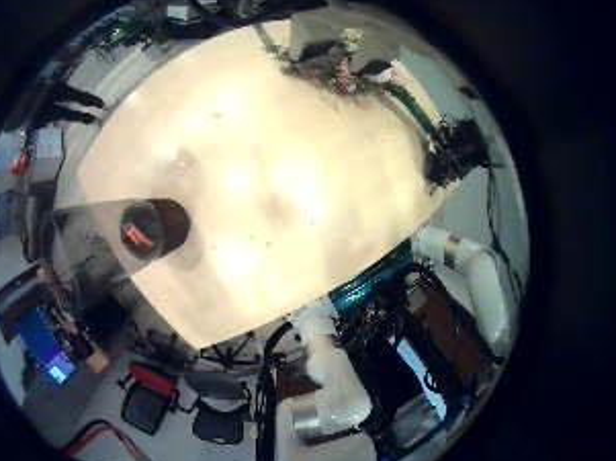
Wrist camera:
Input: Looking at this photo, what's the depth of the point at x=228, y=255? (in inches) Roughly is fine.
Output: 11 in
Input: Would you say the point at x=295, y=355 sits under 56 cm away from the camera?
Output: Nope
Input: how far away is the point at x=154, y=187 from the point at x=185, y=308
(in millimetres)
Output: 321 mm
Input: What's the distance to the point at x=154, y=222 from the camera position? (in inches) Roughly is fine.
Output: 6 in
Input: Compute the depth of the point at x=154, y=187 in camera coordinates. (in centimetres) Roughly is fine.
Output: 22 cm
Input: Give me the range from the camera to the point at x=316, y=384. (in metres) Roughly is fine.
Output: 0.21 m
